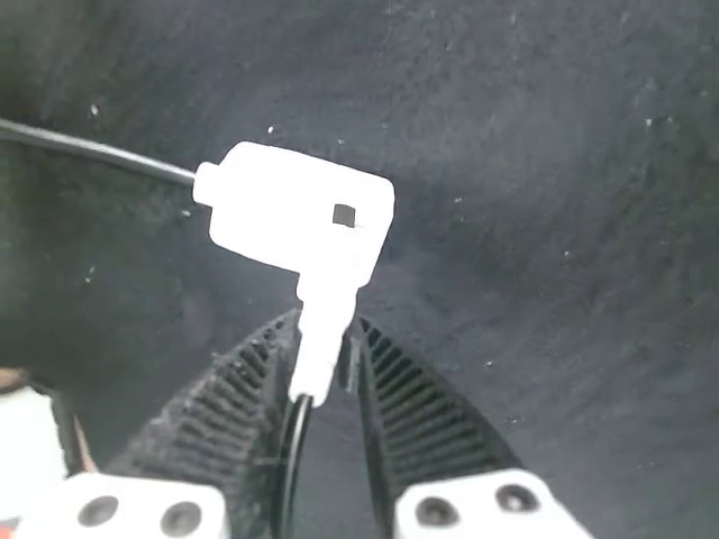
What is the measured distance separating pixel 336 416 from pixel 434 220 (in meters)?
0.091

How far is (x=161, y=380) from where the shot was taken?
0.196m

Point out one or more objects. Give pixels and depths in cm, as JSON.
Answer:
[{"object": "white block", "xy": [280, 213], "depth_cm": 13.7}]

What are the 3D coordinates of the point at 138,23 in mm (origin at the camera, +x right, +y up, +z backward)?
(-56, 62, -134)

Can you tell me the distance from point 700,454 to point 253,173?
0.207m

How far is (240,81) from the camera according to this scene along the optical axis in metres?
0.140

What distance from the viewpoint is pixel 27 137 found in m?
0.150

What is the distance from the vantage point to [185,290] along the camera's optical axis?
17.5 cm

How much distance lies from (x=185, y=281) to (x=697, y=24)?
0.165m

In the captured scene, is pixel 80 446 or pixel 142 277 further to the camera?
pixel 80 446

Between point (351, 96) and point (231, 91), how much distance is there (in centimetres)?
3.3

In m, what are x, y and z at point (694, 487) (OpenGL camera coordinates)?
(0.145, -0.096, -0.216)

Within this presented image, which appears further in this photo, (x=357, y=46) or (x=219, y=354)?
(x=219, y=354)

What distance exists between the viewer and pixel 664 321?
0.174m

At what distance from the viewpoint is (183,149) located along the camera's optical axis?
0.151 m

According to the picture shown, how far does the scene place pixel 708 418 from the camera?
195mm

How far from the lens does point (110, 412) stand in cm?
20.6

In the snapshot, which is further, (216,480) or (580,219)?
(580,219)
